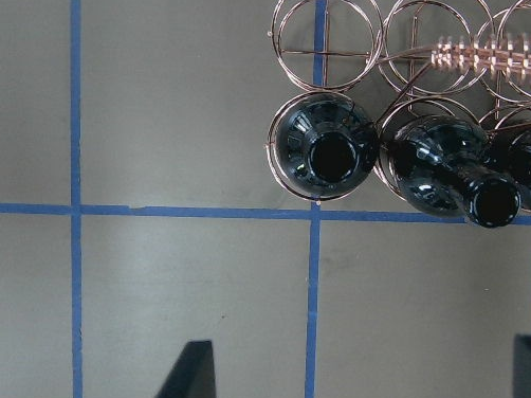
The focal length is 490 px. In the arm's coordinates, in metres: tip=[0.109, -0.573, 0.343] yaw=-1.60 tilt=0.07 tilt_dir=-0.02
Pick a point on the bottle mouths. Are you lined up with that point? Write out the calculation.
Bottle mouths: at (334, 157)
Going straight down, the gripper lands at: (337, 217)
Gap right in the picture ≈ -0.006 m
Gap up in the picture ≈ 0.062 m
Picture right, in the arm's axes = (cos(yaw), sin(yaw)) = (cos(-1.60), sin(-1.60)) = (-0.029, -1.000)
Picture up, in the arm's axes = (-sin(yaw), cos(yaw)) = (1.000, -0.029)
Move = gap right × picture right + gap up × picture up = -0.006 × (-0.029, -1.000) + 0.062 × (1.000, -0.029) = (0.062, 0.004) m
Target = tip + move = (0.109, -0.573) + (0.062, 0.004) = (0.171, -0.569) m
Length of the move = √(0.062² + 0.004²) = 0.062 m
Lined up (within 0.02 m)? 0.062 ≥ 0.02, so no
